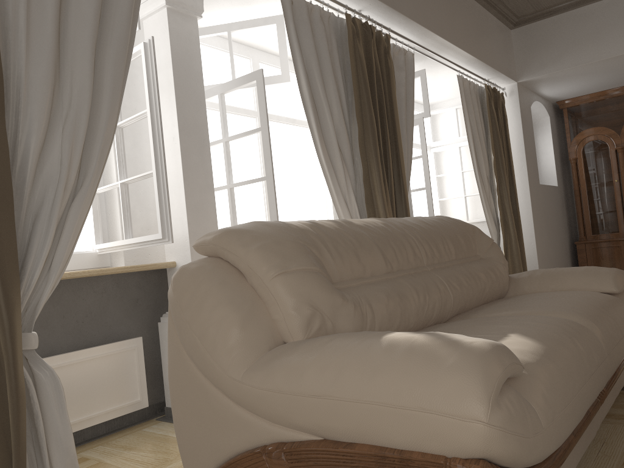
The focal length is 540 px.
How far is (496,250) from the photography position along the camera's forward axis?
2.76m

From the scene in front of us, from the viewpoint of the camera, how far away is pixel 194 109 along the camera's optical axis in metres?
2.81

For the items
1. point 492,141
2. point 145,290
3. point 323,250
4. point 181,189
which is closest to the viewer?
point 323,250

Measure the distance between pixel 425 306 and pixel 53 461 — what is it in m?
1.35

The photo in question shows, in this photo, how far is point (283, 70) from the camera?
326 centimetres

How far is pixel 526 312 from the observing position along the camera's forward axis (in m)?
2.00

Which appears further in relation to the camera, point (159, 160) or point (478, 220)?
point (478, 220)

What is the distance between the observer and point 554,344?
5.02 ft

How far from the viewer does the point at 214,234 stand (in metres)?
1.68

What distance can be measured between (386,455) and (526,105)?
5504mm

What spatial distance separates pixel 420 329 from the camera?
6.51 ft

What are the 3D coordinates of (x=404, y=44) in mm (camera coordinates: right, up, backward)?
(682, 1402, -3991)

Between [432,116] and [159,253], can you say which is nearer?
[159,253]

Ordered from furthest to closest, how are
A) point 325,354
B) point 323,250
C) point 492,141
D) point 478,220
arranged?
point 478,220
point 492,141
point 323,250
point 325,354

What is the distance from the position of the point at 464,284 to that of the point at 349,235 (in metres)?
0.66

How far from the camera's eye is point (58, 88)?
1892 mm

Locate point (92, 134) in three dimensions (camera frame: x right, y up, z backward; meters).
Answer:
(-0.80, 0.36, -1.98)

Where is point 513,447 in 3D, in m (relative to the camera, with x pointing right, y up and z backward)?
(0.39, -0.41, -1.04)

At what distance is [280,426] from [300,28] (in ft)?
7.71

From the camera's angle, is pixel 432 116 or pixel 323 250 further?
pixel 432 116

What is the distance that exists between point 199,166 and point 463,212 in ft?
13.0

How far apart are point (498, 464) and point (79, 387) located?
1.98 meters

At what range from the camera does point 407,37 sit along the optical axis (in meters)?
4.06
